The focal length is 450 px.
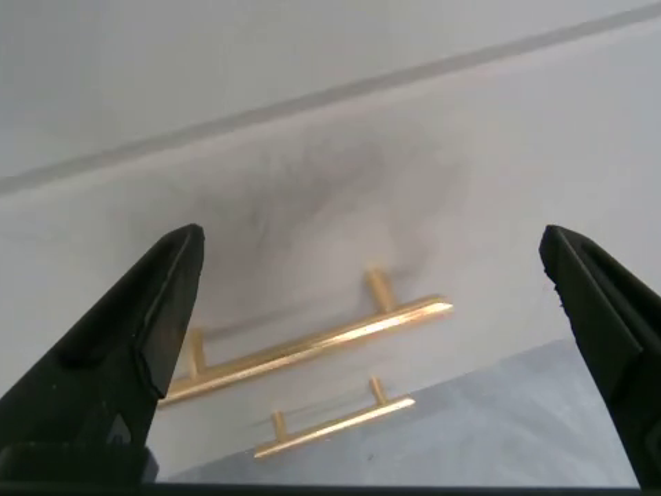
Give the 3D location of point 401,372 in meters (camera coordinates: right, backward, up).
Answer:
(0.063, -0.399, -0.112)

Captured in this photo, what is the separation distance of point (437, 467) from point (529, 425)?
0.143 meters

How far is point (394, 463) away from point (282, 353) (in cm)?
43.4

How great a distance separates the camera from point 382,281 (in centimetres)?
24.8

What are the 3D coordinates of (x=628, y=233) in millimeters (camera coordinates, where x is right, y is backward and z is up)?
(205, -301, 10)

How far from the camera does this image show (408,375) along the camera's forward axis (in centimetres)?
41.3

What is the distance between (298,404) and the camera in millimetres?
385

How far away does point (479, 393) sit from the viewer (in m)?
0.642

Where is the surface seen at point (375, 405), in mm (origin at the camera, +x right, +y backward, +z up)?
(45, -449, -158)

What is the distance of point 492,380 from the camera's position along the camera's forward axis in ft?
2.127

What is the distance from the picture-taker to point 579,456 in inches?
23.18

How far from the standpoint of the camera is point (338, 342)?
26.9cm

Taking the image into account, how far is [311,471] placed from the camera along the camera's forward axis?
2.023ft

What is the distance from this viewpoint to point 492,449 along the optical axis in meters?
0.605
